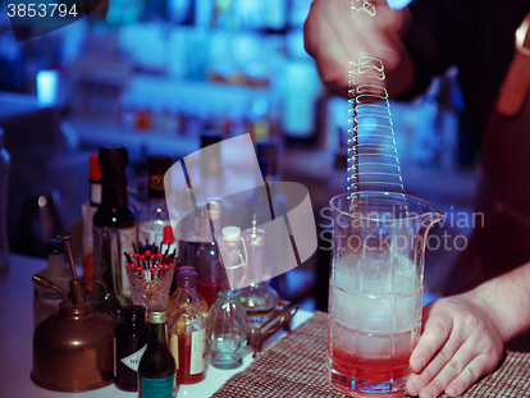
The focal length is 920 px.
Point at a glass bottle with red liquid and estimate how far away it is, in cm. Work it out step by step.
Pixel: (188, 337)
Endpoints: (186, 271), (190, 383)
Size in the image = sqrt((190 - 186)^2 + (383 - 271)^2) = 112 px
True size ≈ 11.3 cm
Distance = focal length * true size / size in the image = 920 * 11.3 / 112 = 92.8 cm
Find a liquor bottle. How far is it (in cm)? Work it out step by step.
Pixel: (117, 204)
Endpoints: (110, 146), (127, 296)
Size in the image = sqrt((127 - 110)^2 + (296 - 146)^2) = 151 px
True size ≈ 16.8 cm
Distance = focal length * true size / size in the image = 920 * 16.8 / 151 = 102.4 cm
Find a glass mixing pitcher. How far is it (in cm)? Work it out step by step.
Pixel: (375, 289)
Endpoints: (365, 397), (385, 192)
Size in the image = sqrt((385 - 365)^2 + (397 - 192)^2) = 206 px
True size ≈ 20.0 cm
Distance = focal length * true size / size in the image = 920 * 20.0 / 206 = 89.3 cm
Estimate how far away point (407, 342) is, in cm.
89.8
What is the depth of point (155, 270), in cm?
92.4
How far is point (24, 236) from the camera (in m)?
1.463
